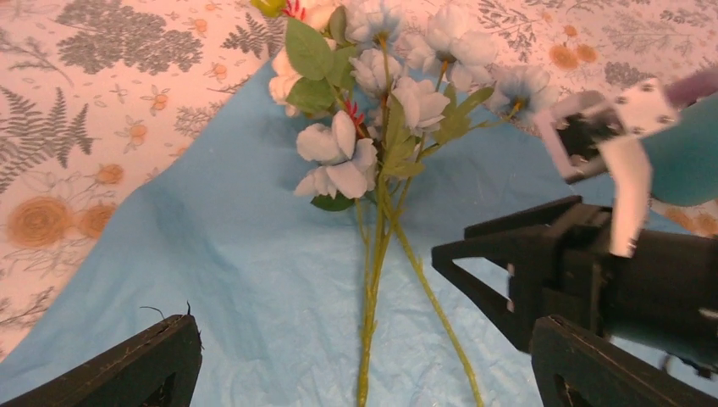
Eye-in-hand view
Is the robot hand farther right than the pale-blue blossom at [455, 46]? Yes or no?
no

In which vertical direction, as seen in the image, should the gripper move to get closer to the pale-blue blossom at [455, 46]?
up

Compared with the blue paper at [218, 243], is the gripper farther left? Yes or no?
no

which way does the pale-blue blossom at [455, 46] move in the image to get to the blue paper at [218, 243], up or down?
down

Would a 10 centimeters advance of the gripper leave its fingertips short of the spot where they're even with the blue paper at [218, 243]? Yes or no?
yes

Moving 10 centimeters along the pointing direction, do the gripper's fingertips undershoot the pale-blue blossom at [455, 46]? Yes or no?
yes

